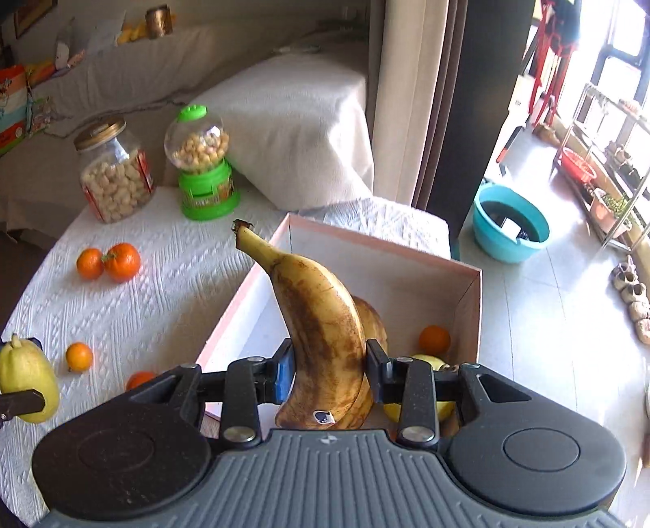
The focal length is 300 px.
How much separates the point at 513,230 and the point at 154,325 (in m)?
1.392

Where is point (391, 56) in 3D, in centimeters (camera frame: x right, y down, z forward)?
(9.9, -34.4, 38.5)

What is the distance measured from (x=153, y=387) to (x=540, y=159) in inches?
105.70

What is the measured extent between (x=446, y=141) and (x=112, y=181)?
89.4cm

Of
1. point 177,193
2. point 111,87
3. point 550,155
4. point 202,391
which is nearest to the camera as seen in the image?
point 202,391

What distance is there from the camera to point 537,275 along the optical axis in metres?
1.070

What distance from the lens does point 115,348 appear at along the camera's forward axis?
263 millimetres

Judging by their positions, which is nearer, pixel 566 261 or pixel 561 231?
pixel 566 261

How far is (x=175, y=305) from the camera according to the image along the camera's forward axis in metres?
0.302

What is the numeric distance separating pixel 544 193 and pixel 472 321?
6.083ft

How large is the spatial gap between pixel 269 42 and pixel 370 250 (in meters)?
0.883

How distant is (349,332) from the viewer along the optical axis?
11.8 cm

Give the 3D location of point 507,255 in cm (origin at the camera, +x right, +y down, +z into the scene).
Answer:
(70.5, -7.0, 104.8)

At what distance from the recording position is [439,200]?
102.4 centimetres

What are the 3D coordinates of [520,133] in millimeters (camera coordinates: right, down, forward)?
(1718, -1250, 2113)

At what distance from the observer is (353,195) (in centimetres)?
36.1

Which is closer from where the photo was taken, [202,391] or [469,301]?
[202,391]

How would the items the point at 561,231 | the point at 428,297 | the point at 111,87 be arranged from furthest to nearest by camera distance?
the point at 561,231, the point at 111,87, the point at 428,297

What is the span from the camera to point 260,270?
26.4cm

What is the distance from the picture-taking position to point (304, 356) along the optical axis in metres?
0.120

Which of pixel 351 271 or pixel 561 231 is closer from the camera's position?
pixel 351 271

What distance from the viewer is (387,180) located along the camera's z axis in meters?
0.561

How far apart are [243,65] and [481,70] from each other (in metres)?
0.744
